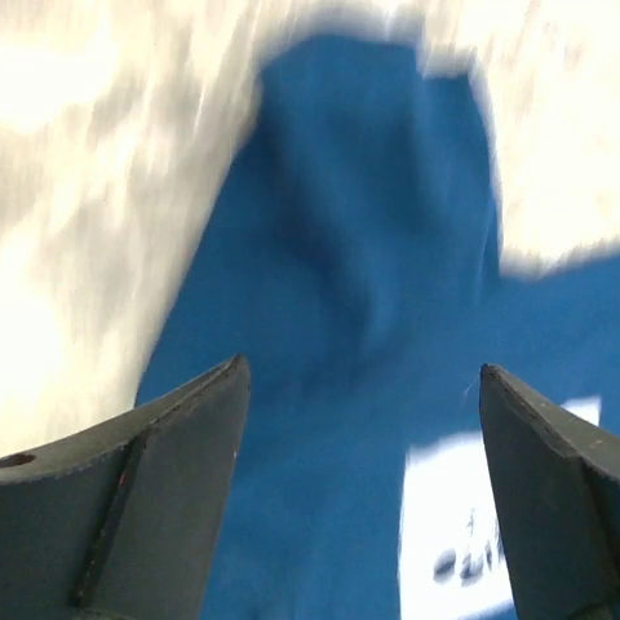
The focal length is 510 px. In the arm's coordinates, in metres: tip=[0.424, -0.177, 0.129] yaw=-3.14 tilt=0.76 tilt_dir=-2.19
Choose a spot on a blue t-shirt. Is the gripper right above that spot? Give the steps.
Blue t-shirt: at (346, 268)
Spot straight below the gripper: (261, 291)
Offset right in the image: about 0.042 m
Offset up in the image: about 0.009 m
Image right, in the arm's axes = (cos(yaw), sin(yaw)) = (cos(-3.14), sin(-3.14)) = (-1.000, -0.002)
Image up, in the arm's axes = (-sin(yaw), cos(yaw)) = (0.002, -1.000)
Move = offset right * image right + offset up * image up = 0.042 * (-1.000, -0.002) + 0.009 * (0.002, -1.000) = (-0.042, -0.009) m
Goal = tip + move = (0.424, -0.177) + (-0.042, -0.009) = (0.382, -0.186) m
Length of the move = sqrt((-0.042)^2 + (-0.009)^2) = 0.043 m
Lined up (within 0.02 m)? 0.043 >= 0.02, so no
